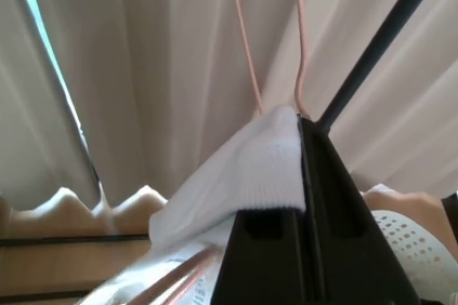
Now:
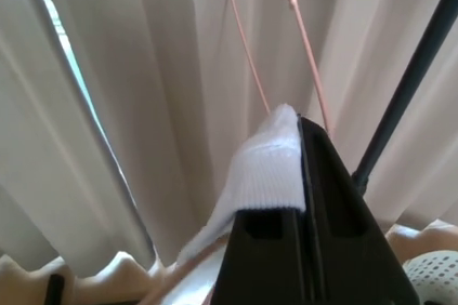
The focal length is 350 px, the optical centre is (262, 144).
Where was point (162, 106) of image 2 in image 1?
[121, 33]
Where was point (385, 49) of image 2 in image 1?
[363, 4]
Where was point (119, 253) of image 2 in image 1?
[62, 189]
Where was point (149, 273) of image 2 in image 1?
[93, 212]
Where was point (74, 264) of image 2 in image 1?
[10, 196]
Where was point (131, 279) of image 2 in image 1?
[73, 216]
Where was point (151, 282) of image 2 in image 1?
[94, 221]
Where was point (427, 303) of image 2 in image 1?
hidden
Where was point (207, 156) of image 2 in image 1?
[165, 94]
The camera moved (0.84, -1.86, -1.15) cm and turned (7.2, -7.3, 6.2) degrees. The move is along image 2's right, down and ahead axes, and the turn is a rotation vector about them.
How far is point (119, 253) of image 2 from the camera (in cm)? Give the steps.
In image 1: (62, 189)
Lens distortion: small
With the camera's turn undone = (62, 189) rotated by (-7.2, 7.3, -6.2) degrees = (121, 249)
Shift in y = 249 − 253 = -4 px, too small to triangulate
Estimated depth ≈ 122.3 cm
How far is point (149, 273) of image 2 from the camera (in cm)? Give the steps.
In image 1: (93, 212)
Lens distortion: small
With the camera's turn undone = (93, 212) rotated by (-7.2, 7.3, -6.2) degrees = (151, 270)
Shift in y = 270 − 273 = -3 px, too small to triangulate
Estimated depth ≈ 119.5 cm
